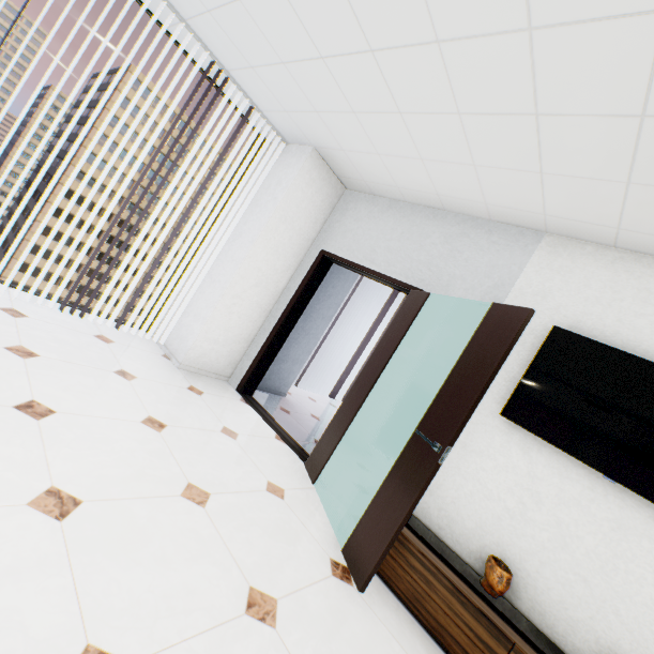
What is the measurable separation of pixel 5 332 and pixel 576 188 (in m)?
4.27

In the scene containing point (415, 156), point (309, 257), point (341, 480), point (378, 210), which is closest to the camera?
point (415, 156)

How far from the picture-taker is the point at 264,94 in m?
3.51

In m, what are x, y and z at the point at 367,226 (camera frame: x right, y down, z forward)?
(0.49, -1.21, 4.13)

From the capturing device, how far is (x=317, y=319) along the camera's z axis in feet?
17.2

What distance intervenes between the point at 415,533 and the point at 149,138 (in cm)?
7291

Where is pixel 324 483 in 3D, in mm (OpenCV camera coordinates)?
(-18, 1512, 3315)

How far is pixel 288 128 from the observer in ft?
12.8

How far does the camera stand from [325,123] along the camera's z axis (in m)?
3.36

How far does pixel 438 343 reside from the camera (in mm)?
3177

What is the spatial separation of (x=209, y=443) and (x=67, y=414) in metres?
1.01

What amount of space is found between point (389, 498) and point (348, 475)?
974 mm

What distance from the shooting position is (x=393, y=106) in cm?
261

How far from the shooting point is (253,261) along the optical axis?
4.06 metres

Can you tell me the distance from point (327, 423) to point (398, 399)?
2496 millimetres

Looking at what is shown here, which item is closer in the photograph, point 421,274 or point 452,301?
point 452,301

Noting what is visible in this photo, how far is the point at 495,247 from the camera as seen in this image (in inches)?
125

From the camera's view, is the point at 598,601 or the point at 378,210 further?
the point at 378,210

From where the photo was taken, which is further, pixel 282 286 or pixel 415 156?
pixel 282 286

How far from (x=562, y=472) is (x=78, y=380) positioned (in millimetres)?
3549

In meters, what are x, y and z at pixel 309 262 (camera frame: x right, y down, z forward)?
(-0.22, -0.84, 4.47)

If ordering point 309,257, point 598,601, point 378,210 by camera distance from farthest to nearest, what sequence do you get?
point 309,257, point 378,210, point 598,601

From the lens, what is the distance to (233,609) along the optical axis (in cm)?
155
